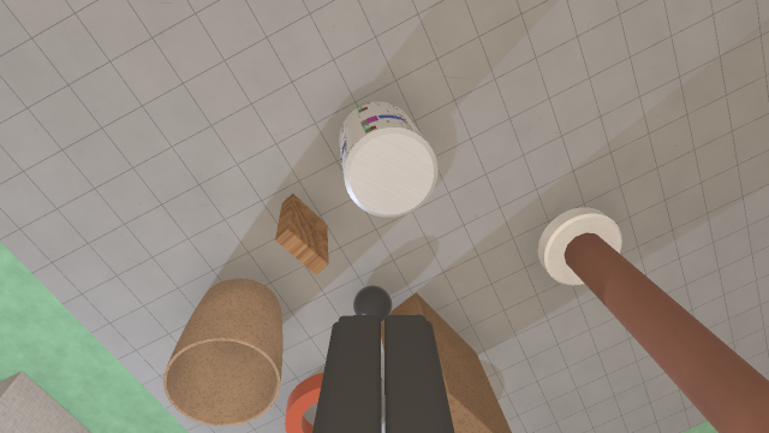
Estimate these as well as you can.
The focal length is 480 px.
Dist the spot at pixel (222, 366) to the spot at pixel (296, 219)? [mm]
197

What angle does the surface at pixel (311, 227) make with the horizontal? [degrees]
90

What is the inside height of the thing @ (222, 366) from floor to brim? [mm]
108

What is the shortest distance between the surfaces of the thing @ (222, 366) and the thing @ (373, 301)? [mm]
77

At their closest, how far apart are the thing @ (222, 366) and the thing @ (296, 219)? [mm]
76

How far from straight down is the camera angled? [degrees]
25

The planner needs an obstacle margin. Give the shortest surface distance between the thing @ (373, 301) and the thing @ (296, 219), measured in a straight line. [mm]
76

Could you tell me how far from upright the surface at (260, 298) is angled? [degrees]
5

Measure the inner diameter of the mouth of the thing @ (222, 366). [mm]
96

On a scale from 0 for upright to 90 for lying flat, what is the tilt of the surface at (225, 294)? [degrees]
5

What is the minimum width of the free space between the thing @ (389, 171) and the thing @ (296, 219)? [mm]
61

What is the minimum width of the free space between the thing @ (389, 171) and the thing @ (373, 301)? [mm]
120

